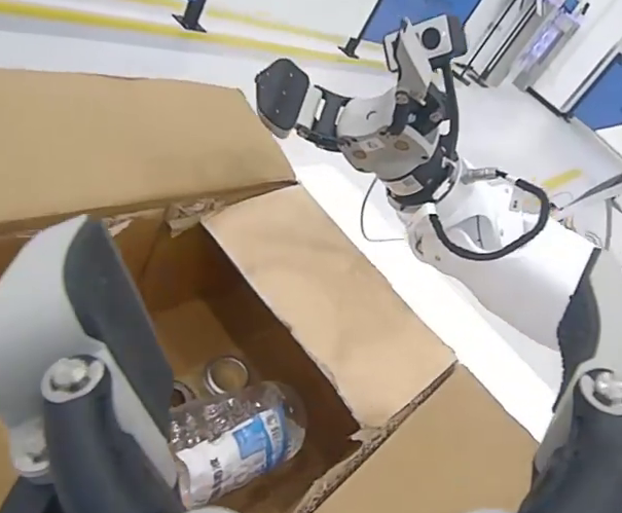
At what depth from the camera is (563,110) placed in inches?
245.87

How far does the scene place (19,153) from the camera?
335mm

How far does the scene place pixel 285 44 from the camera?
3.08 meters

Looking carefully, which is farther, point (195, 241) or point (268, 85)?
point (195, 241)

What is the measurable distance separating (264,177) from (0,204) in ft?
0.73

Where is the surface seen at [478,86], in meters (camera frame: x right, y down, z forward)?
(1.852, -1.879, 5.222)

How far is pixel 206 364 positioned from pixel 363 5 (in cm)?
342.7

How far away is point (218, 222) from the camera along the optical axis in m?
0.43

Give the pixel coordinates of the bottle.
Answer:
(242, 434)

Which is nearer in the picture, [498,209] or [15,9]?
[498,209]

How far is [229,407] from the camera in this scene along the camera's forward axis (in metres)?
0.42

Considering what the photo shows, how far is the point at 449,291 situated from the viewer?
2.675 ft

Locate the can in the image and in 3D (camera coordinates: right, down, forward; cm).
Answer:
(226,371), at (-8.2, 11.3, 49.7)

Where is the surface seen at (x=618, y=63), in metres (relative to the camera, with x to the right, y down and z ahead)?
(3.960, -2.497, 5.870)

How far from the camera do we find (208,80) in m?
2.28

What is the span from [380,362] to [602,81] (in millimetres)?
7195

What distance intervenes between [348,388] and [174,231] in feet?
0.63

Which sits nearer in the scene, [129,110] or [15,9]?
[129,110]

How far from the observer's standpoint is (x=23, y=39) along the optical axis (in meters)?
1.79
